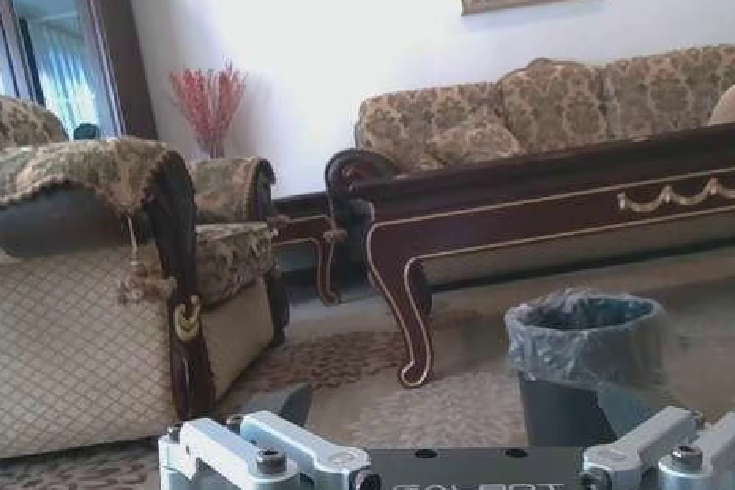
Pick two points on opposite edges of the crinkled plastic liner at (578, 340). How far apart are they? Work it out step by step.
Actual size ≈ 23.3 cm
Endpoints: (510, 340), (674, 340)
Size in pixels = 674 - 510 = 164 px
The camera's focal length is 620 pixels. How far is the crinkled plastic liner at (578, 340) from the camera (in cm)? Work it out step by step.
Depth = focal length × actual size / size in pixels = 620 × 23.3 / 164 = 88.1 cm
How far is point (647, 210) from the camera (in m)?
1.464
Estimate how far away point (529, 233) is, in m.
1.458
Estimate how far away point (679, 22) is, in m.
3.417
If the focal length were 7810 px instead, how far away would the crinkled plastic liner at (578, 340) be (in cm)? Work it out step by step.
Depth = focal length × actual size / size in pixels = 7810 × 23.3 / 164 = 1109.6 cm
